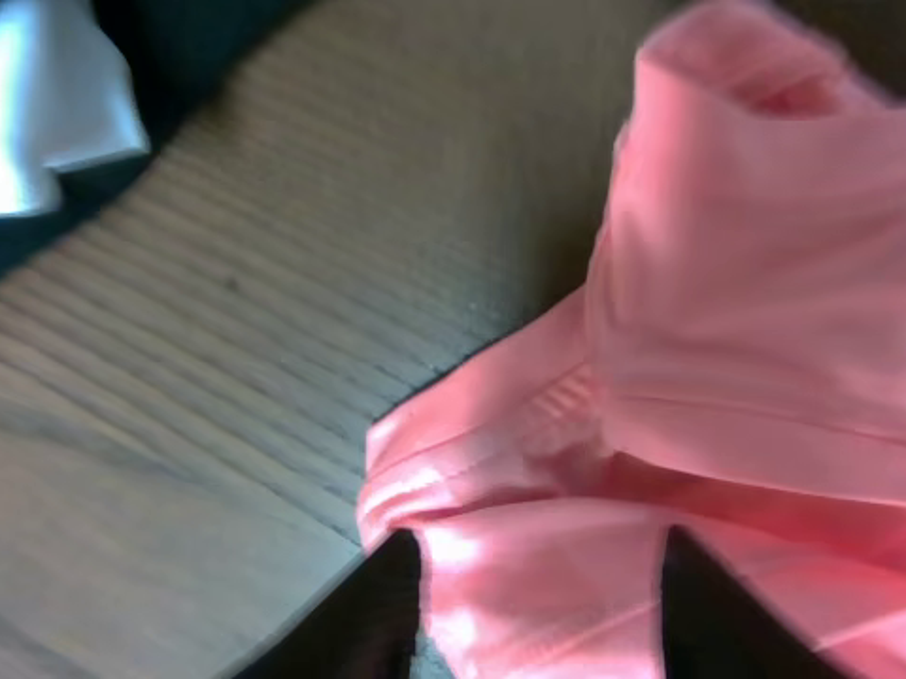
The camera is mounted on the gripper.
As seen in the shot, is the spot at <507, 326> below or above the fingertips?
above
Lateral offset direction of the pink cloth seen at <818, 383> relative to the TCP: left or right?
right
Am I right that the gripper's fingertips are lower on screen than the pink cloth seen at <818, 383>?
yes
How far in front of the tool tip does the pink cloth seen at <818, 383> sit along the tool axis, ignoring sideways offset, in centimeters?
4.4 centimeters
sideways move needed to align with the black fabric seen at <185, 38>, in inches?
left by 2.8 inches
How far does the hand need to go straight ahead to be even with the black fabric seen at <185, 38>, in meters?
0.069 meters
